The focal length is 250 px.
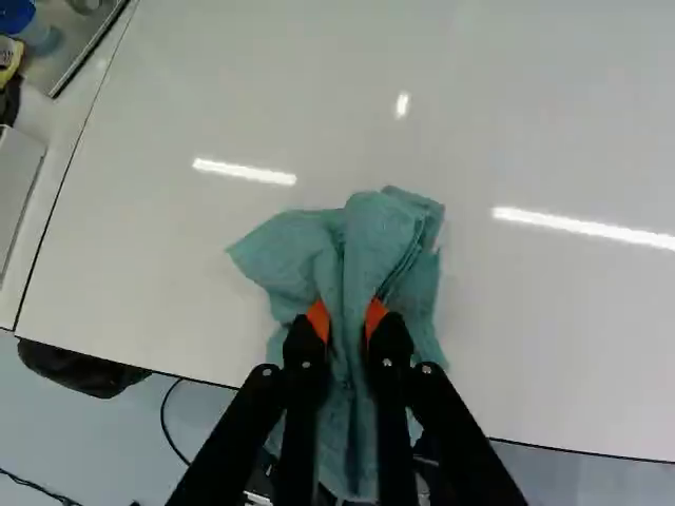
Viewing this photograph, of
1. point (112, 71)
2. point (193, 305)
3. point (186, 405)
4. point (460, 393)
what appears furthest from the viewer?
point (186, 405)

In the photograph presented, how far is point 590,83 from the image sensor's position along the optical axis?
0.229 m

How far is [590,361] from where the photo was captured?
0.170 m

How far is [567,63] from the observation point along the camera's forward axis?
23.4cm

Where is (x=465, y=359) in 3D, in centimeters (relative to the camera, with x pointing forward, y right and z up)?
(17.2, 8.2, -6.7)

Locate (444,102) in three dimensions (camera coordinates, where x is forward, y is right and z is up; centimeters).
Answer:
(22.9, 9.0, 14.7)

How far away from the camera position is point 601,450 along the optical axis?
0.159 meters

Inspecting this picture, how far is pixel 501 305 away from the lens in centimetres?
18.3

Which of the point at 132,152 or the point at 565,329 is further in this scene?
the point at 132,152

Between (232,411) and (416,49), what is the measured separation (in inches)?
12.72

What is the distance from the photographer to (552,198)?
0.208 meters

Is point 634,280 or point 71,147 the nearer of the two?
point 634,280

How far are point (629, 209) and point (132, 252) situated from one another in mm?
429

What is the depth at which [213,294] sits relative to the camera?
0.212 meters

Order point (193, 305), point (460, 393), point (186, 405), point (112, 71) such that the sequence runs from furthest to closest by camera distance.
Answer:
point (186, 405) > point (112, 71) > point (193, 305) > point (460, 393)

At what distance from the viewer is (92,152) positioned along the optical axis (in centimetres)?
23.9

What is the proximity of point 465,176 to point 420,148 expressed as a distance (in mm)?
47

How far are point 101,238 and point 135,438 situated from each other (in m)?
1.198

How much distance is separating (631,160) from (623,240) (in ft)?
0.259

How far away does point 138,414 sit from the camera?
97.9 cm

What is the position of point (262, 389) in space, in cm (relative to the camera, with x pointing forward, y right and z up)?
(11.4, -3.9, -5.8)

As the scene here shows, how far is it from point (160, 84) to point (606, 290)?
0.443 m

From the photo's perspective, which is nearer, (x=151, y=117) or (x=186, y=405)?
(x=151, y=117)
